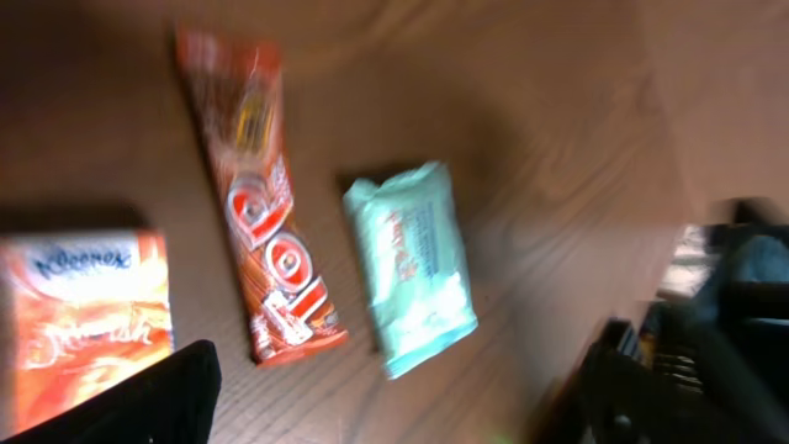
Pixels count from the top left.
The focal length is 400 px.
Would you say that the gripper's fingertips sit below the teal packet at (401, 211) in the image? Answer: Yes.
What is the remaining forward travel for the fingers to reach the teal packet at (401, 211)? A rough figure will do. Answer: About 6 inches along the axis.
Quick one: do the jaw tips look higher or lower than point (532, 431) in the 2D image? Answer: In the 2D image, the jaw tips appear higher than point (532, 431).
